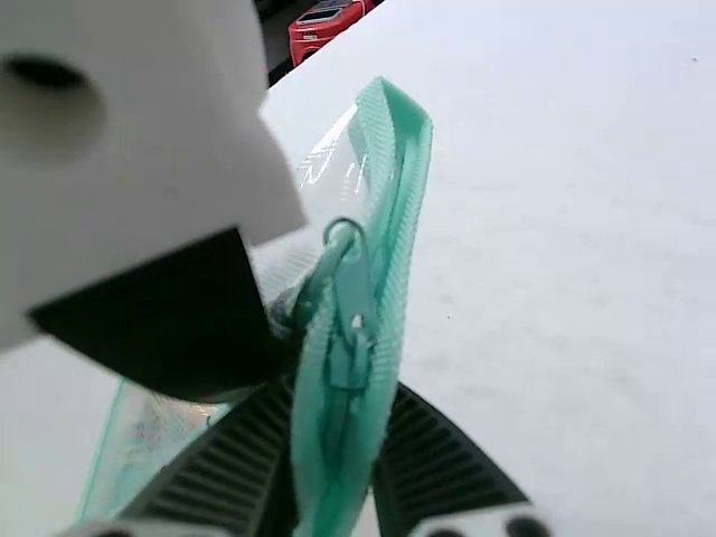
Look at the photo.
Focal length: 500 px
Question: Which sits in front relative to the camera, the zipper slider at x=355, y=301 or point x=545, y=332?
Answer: The zipper slider at x=355, y=301.

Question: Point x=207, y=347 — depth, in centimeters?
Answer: 9.4 centimeters.

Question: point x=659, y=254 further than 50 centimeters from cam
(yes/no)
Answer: No.

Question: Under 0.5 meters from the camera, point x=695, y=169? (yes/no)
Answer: Yes.

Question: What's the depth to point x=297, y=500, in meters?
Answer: 0.096 meters.

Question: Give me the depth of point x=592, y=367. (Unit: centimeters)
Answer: 21.0 centimeters.

